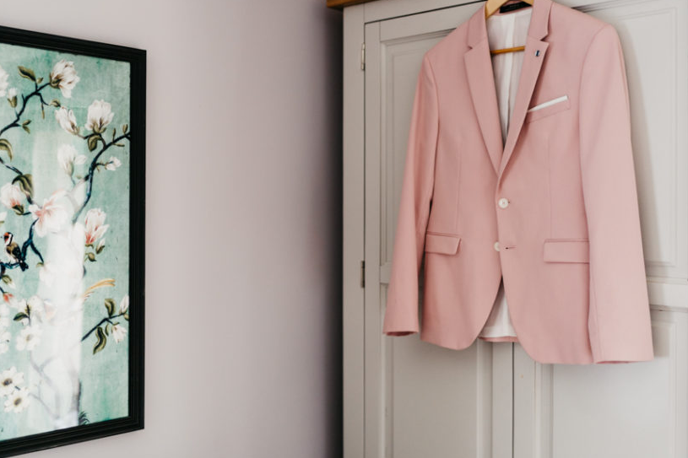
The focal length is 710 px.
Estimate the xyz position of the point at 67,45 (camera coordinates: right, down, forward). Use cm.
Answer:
(-68, -45, 173)

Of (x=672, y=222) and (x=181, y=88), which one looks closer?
(x=672, y=222)

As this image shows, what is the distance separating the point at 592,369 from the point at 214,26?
1.42m

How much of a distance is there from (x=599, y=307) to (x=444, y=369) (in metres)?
0.58

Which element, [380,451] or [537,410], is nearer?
[537,410]

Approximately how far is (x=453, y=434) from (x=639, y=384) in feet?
1.86

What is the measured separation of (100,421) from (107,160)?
0.67 m

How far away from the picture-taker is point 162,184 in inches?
77.3

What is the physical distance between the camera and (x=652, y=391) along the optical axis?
5.62 ft

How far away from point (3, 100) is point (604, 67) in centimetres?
142

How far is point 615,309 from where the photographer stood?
164 centimetres

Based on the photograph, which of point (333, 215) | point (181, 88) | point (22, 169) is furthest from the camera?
point (333, 215)

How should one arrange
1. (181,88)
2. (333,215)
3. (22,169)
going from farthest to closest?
(333,215) → (181,88) → (22,169)

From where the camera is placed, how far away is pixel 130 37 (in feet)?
6.20

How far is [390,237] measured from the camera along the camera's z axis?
7.25ft

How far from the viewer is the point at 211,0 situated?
2078 mm

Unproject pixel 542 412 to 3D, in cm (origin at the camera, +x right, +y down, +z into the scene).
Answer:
(53, 49, 190)

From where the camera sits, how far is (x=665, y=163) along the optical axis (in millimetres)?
1684

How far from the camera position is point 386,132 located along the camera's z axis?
221 centimetres

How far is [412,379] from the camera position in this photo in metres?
2.17

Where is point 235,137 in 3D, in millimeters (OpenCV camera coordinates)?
(-331, -279, 2156)

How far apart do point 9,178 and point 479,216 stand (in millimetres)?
1179

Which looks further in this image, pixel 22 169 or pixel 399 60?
pixel 399 60
